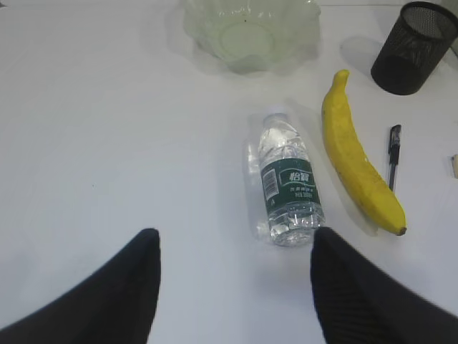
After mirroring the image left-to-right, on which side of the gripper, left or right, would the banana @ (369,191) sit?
left

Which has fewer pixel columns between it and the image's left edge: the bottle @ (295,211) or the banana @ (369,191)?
the bottle

